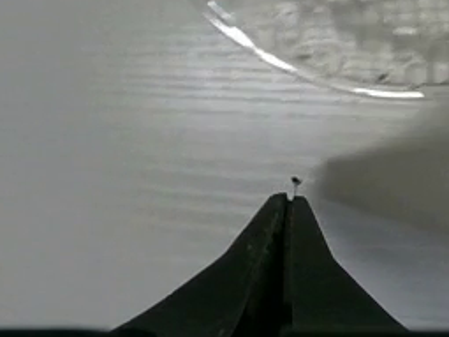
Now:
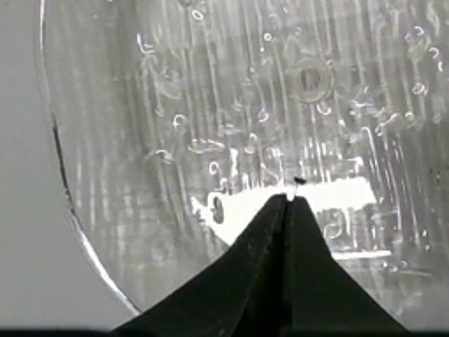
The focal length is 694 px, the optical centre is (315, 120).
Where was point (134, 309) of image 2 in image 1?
[203, 37]
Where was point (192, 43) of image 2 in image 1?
out of view
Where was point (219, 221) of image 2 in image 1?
out of view
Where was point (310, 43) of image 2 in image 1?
out of view
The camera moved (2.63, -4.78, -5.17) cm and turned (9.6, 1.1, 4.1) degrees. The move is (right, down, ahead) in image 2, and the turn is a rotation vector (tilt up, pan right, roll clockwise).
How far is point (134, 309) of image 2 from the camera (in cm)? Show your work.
Match in image 1: (203, 37)
Lens distortion: small
With the camera's turn undone = (203, 37) rotated by (-9.6, -1.1, -4.1) degrees = (188, 162)
Parallax in y = 162 - 309 = -147 px
Pixels from centre = 162 - 120 = 42 px
Depth = (focal length * move down - pixels from centre * move ahead) / parallax = (694 * (-4.78) - 42 * (-5.17)) / (-147) = (-3317.32 - (-217.14)) / (-147) = -3100.18 / (-147) = 21.1 cm
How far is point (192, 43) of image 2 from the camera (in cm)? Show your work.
Match in image 1: out of view, so can't triangulate
Depth by eye ≈ 19.5 cm
